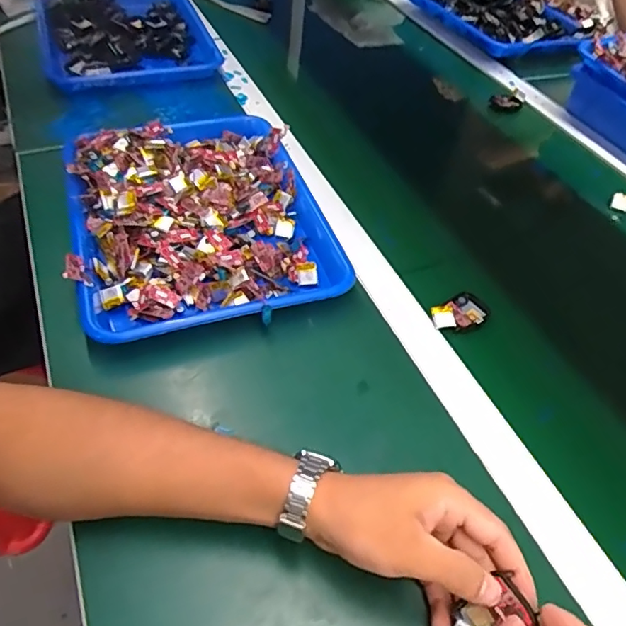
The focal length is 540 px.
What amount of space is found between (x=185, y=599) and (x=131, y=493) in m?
0.07

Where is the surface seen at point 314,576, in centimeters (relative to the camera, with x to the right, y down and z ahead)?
(0.1, 17.4, 35.9)

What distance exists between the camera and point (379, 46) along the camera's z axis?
4.306 feet

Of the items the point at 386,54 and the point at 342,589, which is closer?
the point at 342,589

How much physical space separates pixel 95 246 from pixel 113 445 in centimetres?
26.2

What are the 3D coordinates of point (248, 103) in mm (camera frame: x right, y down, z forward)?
(-92, -297, 770)

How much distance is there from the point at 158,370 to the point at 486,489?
28.6 centimetres

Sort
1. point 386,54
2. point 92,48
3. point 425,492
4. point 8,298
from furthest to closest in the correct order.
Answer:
point 386,54 > point 92,48 > point 8,298 > point 425,492

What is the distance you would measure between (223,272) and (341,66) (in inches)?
44.08

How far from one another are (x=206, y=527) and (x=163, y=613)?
0.181 ft

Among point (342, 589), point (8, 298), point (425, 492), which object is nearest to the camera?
point (425, 492)

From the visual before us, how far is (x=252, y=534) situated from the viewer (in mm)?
367

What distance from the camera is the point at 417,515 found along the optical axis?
316 mm

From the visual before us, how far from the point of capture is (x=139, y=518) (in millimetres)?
362

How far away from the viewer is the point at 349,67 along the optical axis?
1.40 m

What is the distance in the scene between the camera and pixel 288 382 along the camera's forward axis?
1.542 ft

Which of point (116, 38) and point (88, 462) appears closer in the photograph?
point (88, 462)

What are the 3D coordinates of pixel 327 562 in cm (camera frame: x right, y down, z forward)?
(1.0, 16.8, 36.6)

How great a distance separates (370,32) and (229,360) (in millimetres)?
1102

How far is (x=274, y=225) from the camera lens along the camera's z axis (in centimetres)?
57.2

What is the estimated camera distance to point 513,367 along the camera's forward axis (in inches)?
20.60

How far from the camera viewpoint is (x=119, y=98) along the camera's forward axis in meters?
0.76

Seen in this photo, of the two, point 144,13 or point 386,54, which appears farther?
point 386,54
